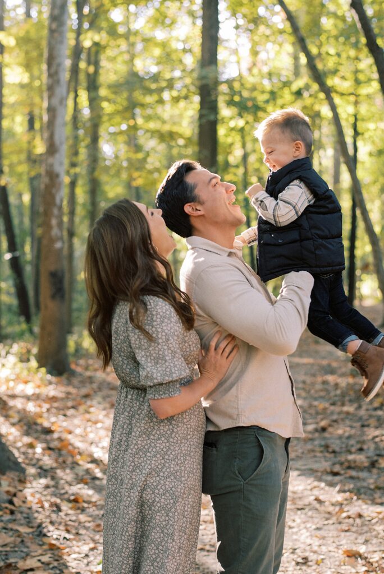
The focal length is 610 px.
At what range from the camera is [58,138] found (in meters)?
10.8

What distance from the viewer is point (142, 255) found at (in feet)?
7.81

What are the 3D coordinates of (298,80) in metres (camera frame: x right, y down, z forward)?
(2.30, -4.46, 13.10)

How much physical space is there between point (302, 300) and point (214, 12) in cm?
1110

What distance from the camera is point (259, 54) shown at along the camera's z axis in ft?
52.2

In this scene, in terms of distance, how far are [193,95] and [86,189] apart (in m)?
10.9

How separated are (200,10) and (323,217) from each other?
12415 mm

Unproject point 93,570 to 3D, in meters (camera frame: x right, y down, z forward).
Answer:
(-0.66, 1.91, 4.08)

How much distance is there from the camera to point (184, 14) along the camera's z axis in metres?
14.5

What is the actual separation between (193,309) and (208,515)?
3589 millimetres

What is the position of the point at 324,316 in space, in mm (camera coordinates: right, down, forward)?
(642, 146, 2941)

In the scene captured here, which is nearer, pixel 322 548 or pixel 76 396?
pixel 322 548

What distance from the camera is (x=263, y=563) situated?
2.38m

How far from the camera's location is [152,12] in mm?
15094

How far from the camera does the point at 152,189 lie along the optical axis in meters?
15.5

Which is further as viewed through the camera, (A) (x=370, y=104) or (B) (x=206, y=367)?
(A) (x=370, y=104)

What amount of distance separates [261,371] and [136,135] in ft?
49.4

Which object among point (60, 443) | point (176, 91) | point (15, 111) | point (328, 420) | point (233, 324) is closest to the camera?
point (233, 324)

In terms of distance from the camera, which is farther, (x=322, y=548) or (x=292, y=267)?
(x=322, y=548)

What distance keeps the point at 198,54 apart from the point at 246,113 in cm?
412

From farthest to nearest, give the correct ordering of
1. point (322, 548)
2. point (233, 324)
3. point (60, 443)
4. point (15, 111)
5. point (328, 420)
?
point (15, 111)
point (328, 420)
point (60, 443)
point (322, 548)
point (233, 324)

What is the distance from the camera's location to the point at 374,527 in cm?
490

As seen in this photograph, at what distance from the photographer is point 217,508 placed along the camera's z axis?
8.09ft
